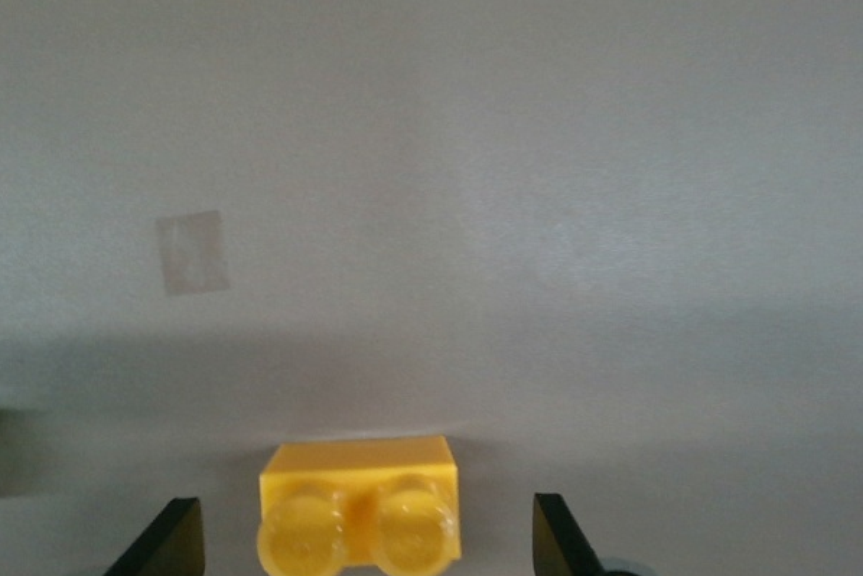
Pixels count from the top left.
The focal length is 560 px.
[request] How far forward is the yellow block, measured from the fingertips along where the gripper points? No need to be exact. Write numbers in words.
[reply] one centimetre
